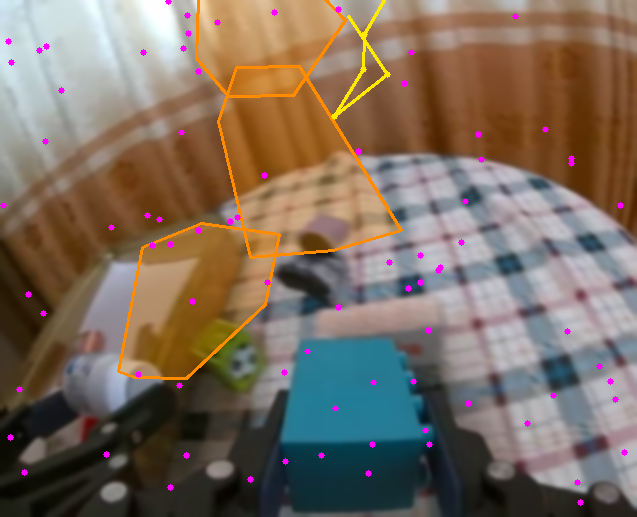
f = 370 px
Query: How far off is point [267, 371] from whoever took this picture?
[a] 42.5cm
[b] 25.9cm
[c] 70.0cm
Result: b
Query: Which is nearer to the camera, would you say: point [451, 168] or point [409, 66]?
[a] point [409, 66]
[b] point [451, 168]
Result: b
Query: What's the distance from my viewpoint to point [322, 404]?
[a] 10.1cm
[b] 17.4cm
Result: a
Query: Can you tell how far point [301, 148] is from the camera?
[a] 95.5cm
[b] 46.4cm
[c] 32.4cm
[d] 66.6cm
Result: d
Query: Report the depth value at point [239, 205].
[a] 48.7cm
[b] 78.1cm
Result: a
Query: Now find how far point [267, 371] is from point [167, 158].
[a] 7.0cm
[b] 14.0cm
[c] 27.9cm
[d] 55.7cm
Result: d
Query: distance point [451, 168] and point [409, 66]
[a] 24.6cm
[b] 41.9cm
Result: a
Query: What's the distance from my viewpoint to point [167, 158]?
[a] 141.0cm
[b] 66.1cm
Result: b
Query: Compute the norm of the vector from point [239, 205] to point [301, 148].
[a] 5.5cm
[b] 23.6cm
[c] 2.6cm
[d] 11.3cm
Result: b
